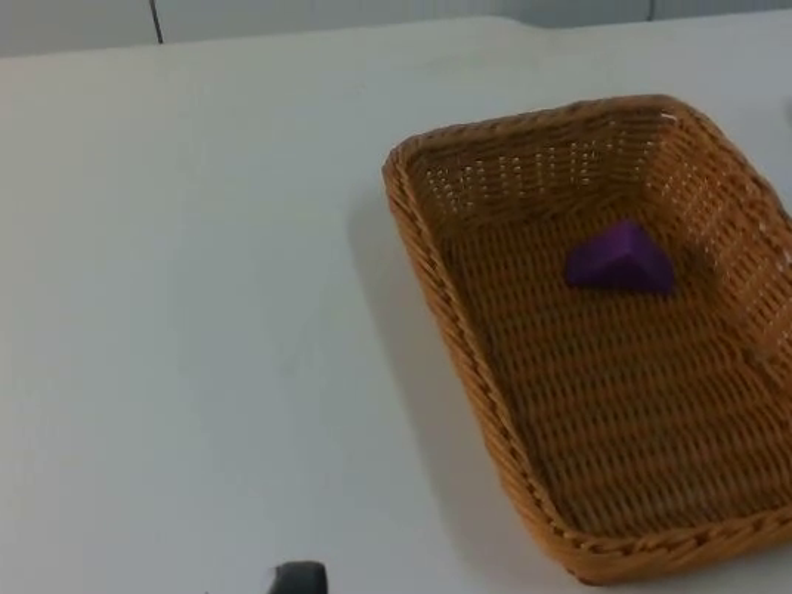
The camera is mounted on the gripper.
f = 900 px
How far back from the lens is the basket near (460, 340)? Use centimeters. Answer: 44.9 centimeters
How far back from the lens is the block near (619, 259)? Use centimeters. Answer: 51.5 centimeters
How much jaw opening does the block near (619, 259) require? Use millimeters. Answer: 40 millimeters
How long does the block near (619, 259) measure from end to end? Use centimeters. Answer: 5.6 centimeters
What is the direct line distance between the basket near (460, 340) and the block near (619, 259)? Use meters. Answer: 0.128 meters
